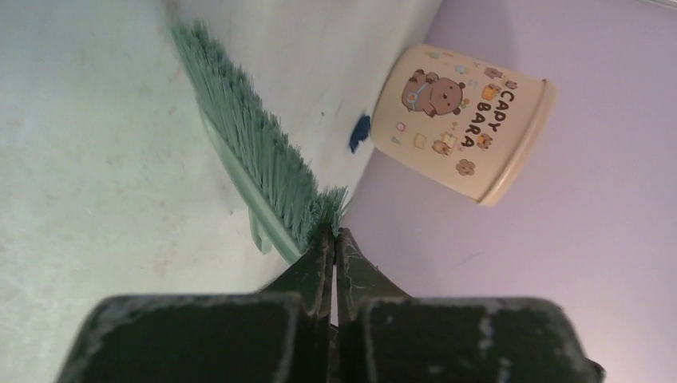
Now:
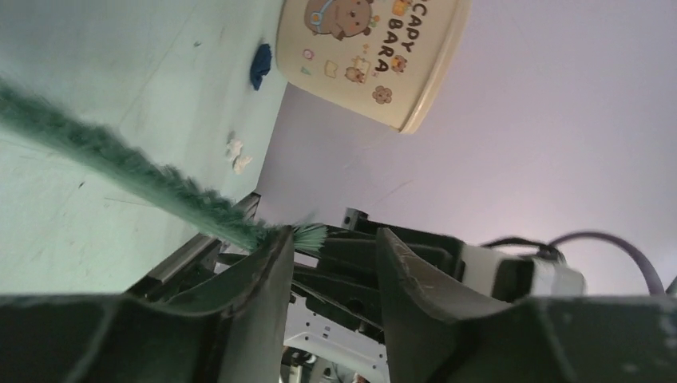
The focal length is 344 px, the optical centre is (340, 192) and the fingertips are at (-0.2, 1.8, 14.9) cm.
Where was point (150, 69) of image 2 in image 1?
[291, 130]
